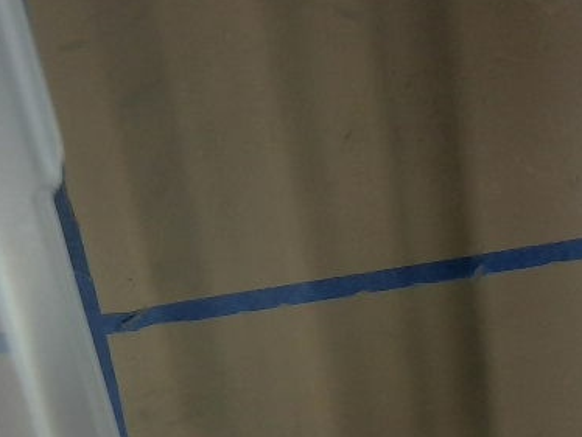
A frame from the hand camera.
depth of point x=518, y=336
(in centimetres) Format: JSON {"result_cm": 34}
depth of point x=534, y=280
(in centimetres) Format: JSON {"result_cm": 33}
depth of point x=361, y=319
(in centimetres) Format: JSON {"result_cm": 33}
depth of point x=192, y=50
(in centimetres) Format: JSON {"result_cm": 29}
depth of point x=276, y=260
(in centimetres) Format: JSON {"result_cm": 32}
